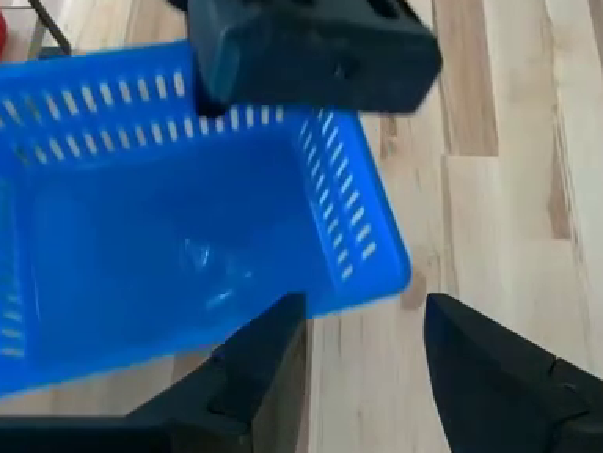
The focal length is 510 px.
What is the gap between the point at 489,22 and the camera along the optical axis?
16.38 inches

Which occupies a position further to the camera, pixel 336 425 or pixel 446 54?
pixel 446 54

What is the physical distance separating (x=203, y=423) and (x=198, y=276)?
0.850 feet

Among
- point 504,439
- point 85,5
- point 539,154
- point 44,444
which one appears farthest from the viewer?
point 85,5

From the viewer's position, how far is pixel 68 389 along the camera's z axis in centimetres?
32.9

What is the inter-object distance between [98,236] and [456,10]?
334mm

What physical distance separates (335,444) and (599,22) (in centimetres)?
39.4

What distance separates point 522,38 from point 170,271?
33.3 cm

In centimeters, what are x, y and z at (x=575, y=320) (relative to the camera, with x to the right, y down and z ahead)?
(18.2, 6.2, 32.6)

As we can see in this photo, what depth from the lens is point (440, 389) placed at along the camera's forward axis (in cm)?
9.2

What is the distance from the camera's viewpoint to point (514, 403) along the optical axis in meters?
0.065

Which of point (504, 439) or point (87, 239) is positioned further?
point (87, 239)

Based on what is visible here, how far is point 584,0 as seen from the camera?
42.0 cm

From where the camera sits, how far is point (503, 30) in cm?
41.3

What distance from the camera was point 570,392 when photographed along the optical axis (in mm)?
62

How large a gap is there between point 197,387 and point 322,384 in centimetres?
26.9

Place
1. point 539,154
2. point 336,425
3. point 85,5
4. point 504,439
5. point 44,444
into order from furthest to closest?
point 85,5
point 539,154
point 336,425
point 504,439
point 44,444

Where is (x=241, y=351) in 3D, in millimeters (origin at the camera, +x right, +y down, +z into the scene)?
(-9, 19, 76)

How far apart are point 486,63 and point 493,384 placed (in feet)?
1.260

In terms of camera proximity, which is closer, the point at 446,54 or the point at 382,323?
the point at 382,323

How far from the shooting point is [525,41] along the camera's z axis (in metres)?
0.408

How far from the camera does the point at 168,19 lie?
0.435 meters

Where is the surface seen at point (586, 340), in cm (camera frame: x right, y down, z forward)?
(18.6, 7.4, 32.1)
